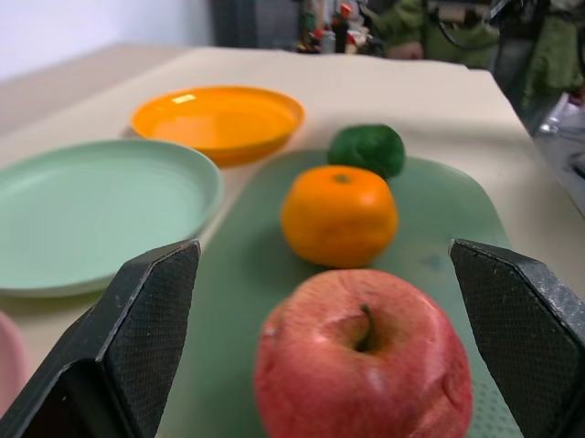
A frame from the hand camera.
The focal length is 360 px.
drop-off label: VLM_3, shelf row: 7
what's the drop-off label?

VLM_3

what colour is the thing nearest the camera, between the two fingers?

mostly red

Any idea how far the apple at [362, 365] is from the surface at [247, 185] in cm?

Approximately 23.2 centimetres.

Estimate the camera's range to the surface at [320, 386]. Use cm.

Approximately 10.7 centimetres.

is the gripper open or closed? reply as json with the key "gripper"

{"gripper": "open"}

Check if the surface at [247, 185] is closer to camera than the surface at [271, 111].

Yes.

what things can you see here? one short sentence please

there's an apple, a small orange fruit, a dark green lumpy thing, a green tray or board, a pale green plate, an orange plate and a bit of something pink on a table.

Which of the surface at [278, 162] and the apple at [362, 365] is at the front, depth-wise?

The apple at [362, 365].

